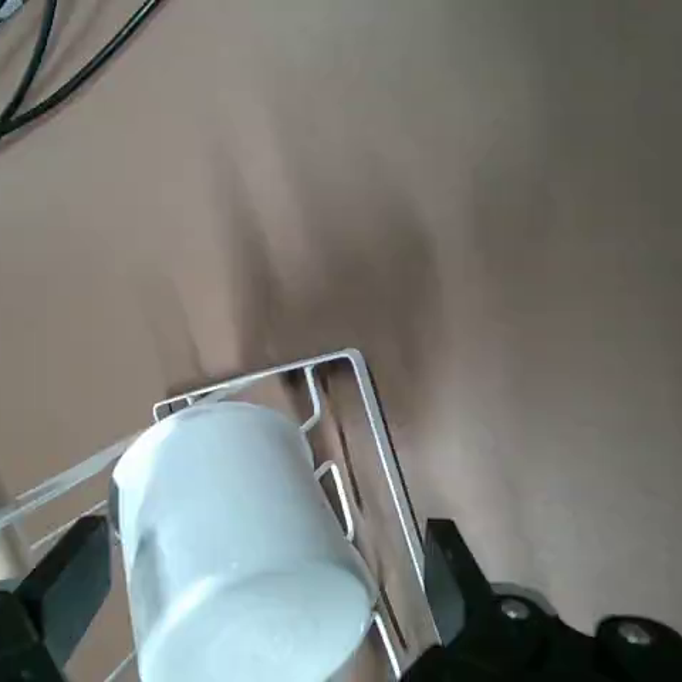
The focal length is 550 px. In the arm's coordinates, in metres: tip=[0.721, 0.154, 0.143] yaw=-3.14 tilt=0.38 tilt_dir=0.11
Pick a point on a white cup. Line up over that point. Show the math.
White cup: at (250, 588)
Where the gripper would land: (270, 527)
Offset right in the picture: about 0.006 m, ignoring height (the point only appears left of the landing spot because of the viewpoint)
Offset up in the picture: about -0.003 m
Picture right, in the arm's axes = (cos(yaw), sin(yaw)) = (cos(-3.14), sin(-3.14)) = (-1.000, -0.002)
Picture up, in the arm's axes = (-sin(yaw), cos(yaw)) = (0.002, -1.000)
Move = offset right * picture right + offset up * picture up = 0.006 * (-1.000, -0.002) + (-0.003) * (0.002, -1.000) = (-0.006, 0.003) m
Goal = tip + move = (0.721, 0.154) + (-0.006, 0.003) = (0.715, 0.157) m
Distance to move = sqrt((-0.006)^2 + 0.003^2) = 0.007 m
Lined up to begin with (within 0.02 m)? 0.007 < 0.02, so yes
